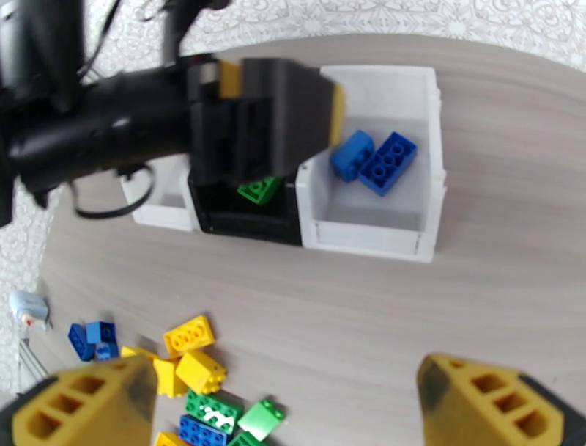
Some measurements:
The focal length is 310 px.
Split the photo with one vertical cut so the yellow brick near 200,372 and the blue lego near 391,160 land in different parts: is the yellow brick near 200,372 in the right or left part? left
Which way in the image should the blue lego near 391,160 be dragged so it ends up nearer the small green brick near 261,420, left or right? left
